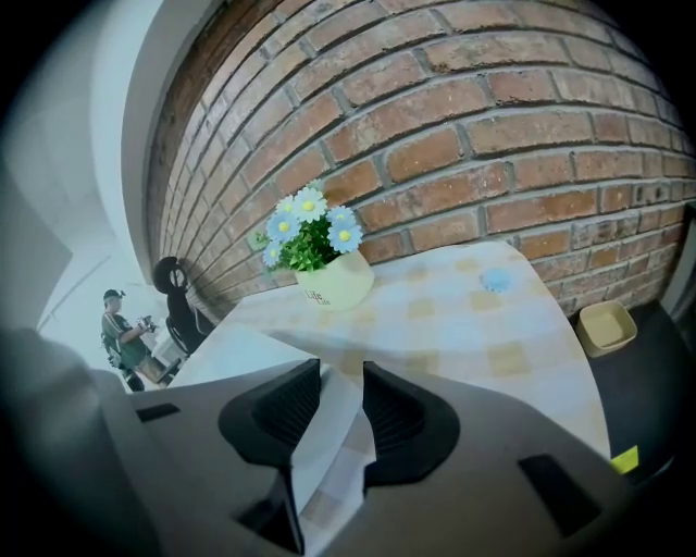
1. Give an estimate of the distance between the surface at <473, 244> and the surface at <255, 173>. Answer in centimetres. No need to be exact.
~41 centimetres
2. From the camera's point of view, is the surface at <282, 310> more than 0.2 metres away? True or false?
true
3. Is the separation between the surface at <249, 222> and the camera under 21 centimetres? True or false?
false
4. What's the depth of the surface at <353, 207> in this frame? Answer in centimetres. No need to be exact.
~26 centimetres
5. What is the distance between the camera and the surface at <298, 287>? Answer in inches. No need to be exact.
~16 inches
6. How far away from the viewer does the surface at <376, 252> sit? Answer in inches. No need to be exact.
~12 inches
